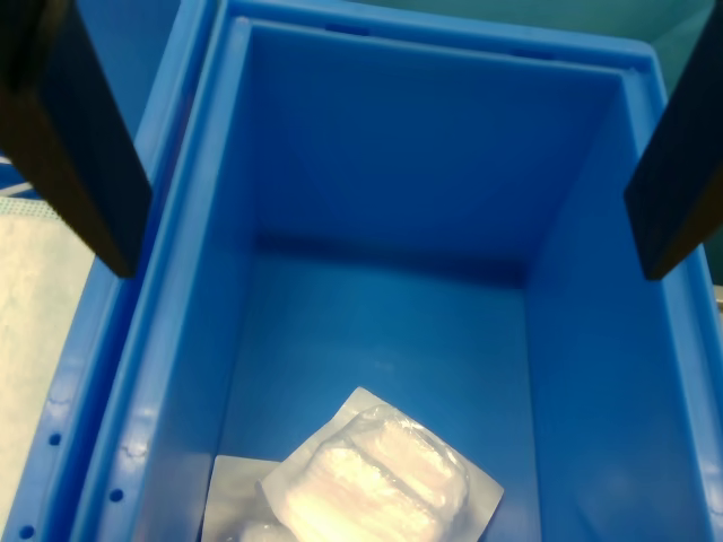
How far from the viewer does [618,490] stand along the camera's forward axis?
230mm

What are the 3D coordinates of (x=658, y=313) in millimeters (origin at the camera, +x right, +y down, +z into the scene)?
(90, 13, 216)

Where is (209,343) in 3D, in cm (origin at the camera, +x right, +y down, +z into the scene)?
(-5.3, 2.5, 23.7)

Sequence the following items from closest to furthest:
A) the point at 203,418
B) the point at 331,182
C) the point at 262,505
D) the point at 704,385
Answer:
the point at 704,385 → the point at 203,418 → the point at 262,505 → the point at 331,182

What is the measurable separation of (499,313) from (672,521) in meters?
0.172

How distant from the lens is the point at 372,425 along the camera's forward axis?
0.289 metres

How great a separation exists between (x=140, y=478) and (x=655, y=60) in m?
0.229

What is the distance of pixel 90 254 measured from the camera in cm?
33.8

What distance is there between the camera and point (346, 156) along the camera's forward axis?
12.24 inches

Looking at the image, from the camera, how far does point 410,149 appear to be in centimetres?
30.5

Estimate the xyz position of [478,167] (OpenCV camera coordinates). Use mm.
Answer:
(51, -46, 312)

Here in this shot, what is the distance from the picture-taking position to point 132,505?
163 millimetres

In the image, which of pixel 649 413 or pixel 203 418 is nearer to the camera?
pixel 649 413

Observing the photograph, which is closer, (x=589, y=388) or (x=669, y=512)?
(x=669, y=512)

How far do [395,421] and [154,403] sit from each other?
13.7 cm

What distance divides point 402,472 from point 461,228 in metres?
0.129

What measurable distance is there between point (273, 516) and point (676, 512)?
148 mm

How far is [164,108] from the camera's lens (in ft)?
0.723

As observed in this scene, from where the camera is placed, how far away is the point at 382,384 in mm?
323

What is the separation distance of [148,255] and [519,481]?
7.45 inches

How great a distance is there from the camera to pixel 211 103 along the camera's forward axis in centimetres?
23.4

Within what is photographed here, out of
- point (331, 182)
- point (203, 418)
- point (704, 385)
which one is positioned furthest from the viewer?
point (331, 182)
